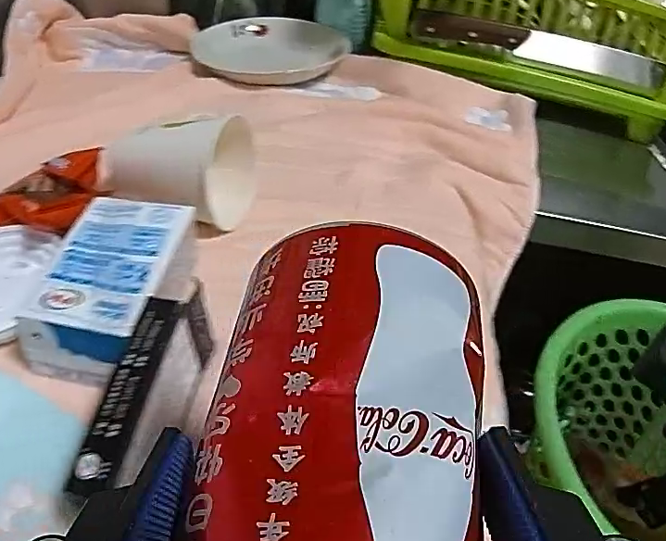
Give me the range from the camera to point <647, 206>. (Unit: m) No need to be exact. 0.50
Tell me which of point <521, 81> and point <420, 188> sits nearer to the lens. point <420, 188>
Depth check: which is nearer the camera, point <170, 50> or point <665, 365>? point <665, 365>
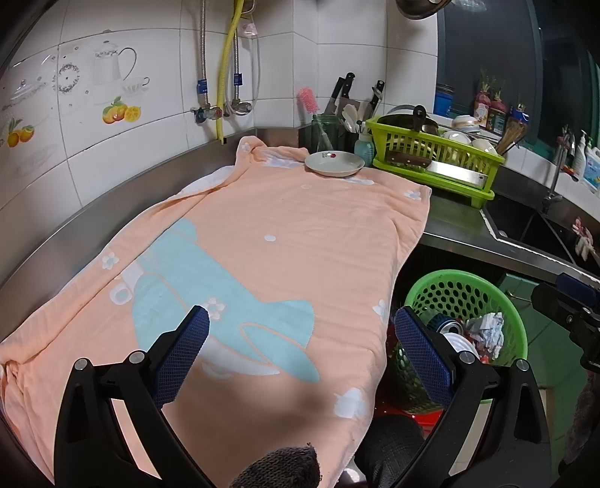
Give me the range from the camera to point <354, 150>. (Unit: m) No need to be exact. 0.72
Tell me which of point <186, 92> and point <366, 53> sits nearer to the lens. point <186, 92>
Depth check: which is nearer the camera, point <304, 408> or point <437, 372>? point <437, 372>
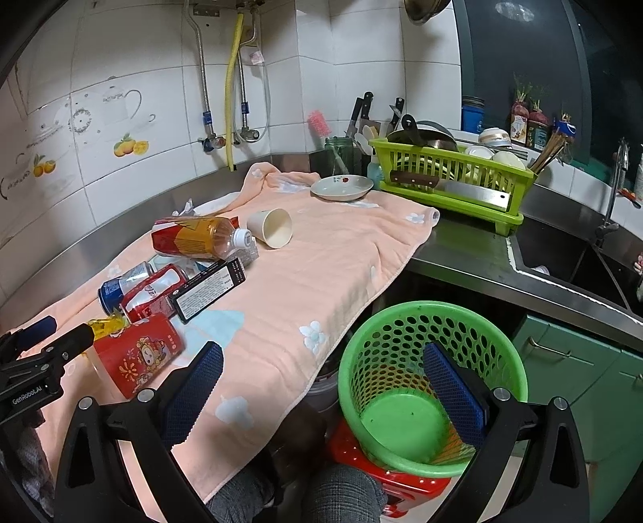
Give me the range from the camera to point <273, 133>. (Unit: m) No need to be exact. 0.78
Tell me which of point <162, 270> and point <144, 204> sits nearer to the lens. point <162, 270>
Depth check: which is nearer the camera, point <159, 203> or point <252, 197>? point <159, 203>
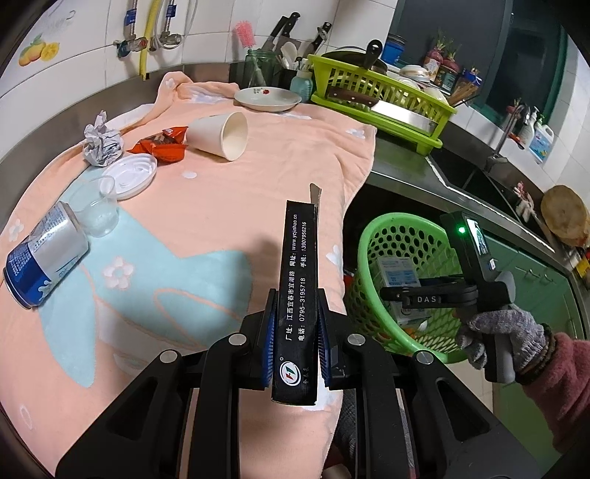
Give me the range from the camera to point <155, 108>. (Unit: m) No need to be exact. 0.40
Tell me which of point <401, 213> and point <284, 284> sits nearer to the lens. point <284, 284>
Depth check: which is nearer the camera, point <158, 292> or point <290, 399>? point <290, 399>
